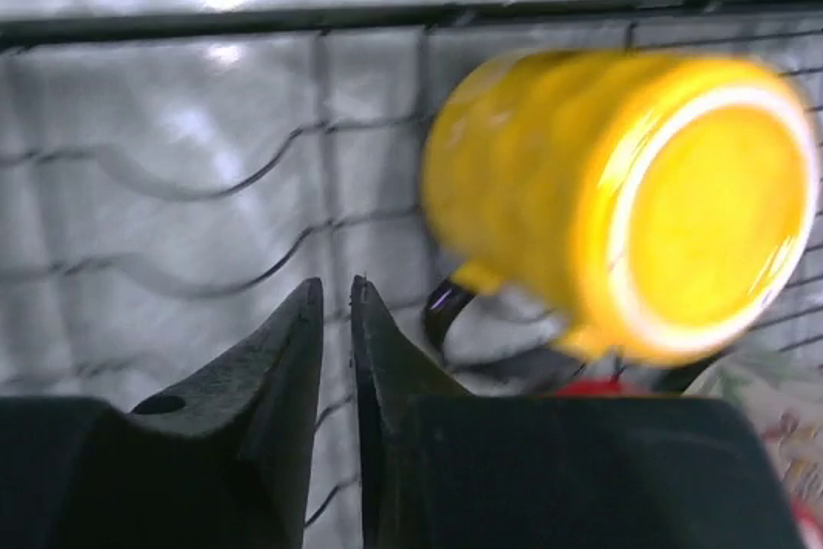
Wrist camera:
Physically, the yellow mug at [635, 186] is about 11.6 centimetres in length.
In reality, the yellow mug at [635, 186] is 8.2 centimetres wide.
